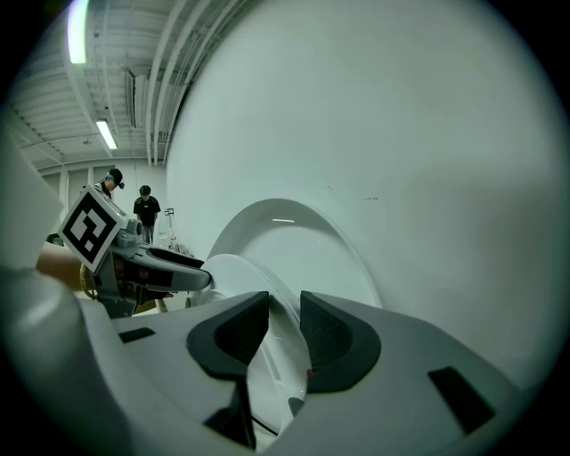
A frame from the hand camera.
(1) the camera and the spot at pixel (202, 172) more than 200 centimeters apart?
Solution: No
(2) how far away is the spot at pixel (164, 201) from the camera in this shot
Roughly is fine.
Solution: The spot at pixel (164, 201) sits about 281 centimeters away.
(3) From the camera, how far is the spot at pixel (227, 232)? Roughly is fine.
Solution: That's 25 centimeters.
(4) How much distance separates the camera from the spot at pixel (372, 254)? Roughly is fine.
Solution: Roughly 18 centimeters from the viewpoint.
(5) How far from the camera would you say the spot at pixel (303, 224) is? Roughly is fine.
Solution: I'd estimate 20 centimeters.
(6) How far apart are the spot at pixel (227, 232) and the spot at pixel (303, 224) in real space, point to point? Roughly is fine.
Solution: They're about 15 centimeters apart.
